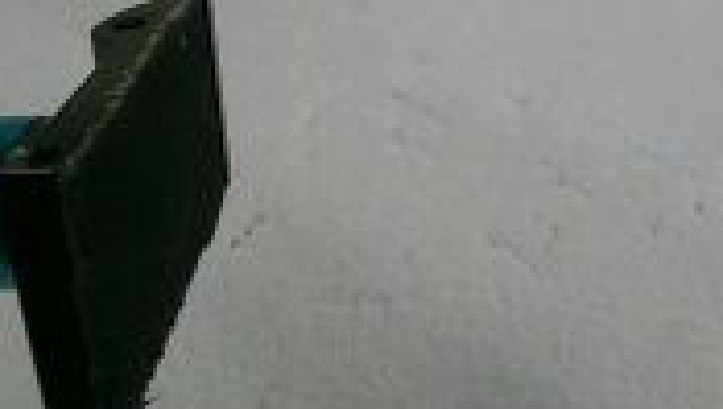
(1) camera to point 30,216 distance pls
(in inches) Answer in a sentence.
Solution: Seen from the camera, point 30,216 lies at a depth of 3 inches.
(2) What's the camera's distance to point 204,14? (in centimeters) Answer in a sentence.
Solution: Point 204,14 is at a depth of 11 centimeters.
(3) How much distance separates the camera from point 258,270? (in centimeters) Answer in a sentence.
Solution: From where the picture was taken, point 258,270 is about 17 centimeters away.
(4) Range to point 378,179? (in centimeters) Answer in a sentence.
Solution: Relative to the camera, point 378,179 sits at a depth of 18 centimeters.
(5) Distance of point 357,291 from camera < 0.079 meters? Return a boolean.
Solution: False
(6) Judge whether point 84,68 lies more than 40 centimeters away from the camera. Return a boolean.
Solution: False
